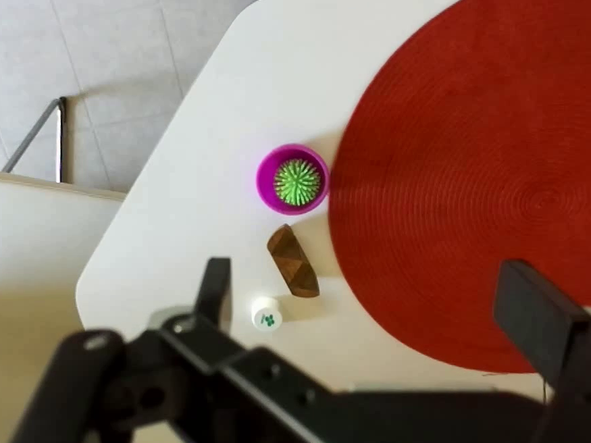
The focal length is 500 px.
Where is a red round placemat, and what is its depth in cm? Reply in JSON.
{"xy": [522, 179], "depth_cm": 42.0}
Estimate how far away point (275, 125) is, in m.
0.411
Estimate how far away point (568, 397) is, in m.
0.085
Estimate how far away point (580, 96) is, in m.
0.393
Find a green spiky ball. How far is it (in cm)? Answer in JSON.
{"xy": [298, 182], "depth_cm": 39.7}
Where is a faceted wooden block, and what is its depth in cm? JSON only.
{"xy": [294, 263], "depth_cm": 43.6}
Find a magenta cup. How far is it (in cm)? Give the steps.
Pixel: (266, 179)
Opposite edges: (267, 154), (318, 205)
Apparent size = √((318 − 267)² + (205 − 154)²) = 72 px
Actual size ≈ 5.8 cm
Distance = focal length × actual size ÷ apparent size = 500 × 5.8 ÷ 72 = 40.3 cm
